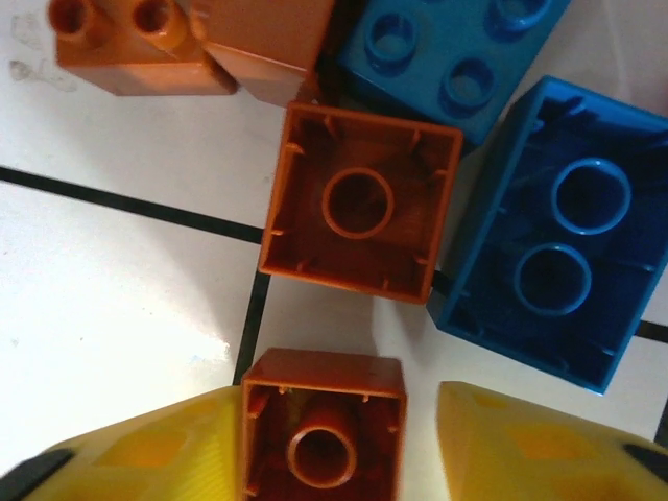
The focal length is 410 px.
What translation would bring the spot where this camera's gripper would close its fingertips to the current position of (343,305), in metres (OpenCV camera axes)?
(0.000, -0.022, 0.008)

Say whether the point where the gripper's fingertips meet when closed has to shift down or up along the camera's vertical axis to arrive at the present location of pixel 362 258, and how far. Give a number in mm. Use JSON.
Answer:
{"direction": "up", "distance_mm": 34}

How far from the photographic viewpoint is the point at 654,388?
94 mm

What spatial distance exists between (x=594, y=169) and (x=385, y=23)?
0.045m

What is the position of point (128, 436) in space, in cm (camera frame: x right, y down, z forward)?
(-3.5, 3.1, 7.0)

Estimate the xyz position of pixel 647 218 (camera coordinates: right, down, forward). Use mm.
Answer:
(58, -7, 76)

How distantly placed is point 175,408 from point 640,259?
91 mm

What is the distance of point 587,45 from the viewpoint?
0.090 metres

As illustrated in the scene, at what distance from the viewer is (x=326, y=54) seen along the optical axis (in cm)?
7.4

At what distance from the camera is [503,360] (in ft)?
0.319

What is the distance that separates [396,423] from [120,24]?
9.7 cm

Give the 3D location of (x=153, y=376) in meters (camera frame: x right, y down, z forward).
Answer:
(-0.047, 0.032, 0.107)

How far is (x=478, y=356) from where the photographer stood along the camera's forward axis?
0.098 metres

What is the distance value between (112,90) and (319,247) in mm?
63

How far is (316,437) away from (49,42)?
117 millimetres

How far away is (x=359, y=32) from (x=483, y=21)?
2.3 cm

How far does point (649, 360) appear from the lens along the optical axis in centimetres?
9.4

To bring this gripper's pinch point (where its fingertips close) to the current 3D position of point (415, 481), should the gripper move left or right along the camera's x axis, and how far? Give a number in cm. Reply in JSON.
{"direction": "right", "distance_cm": 1.8}

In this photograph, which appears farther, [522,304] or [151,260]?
[151,260]

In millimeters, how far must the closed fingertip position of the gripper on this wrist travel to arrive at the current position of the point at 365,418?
6

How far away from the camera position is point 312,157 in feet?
0.299

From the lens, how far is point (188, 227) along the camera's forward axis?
0.338ft

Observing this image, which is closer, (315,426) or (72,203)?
(315,426)

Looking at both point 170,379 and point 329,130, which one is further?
point 170,379

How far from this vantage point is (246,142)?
100 mm
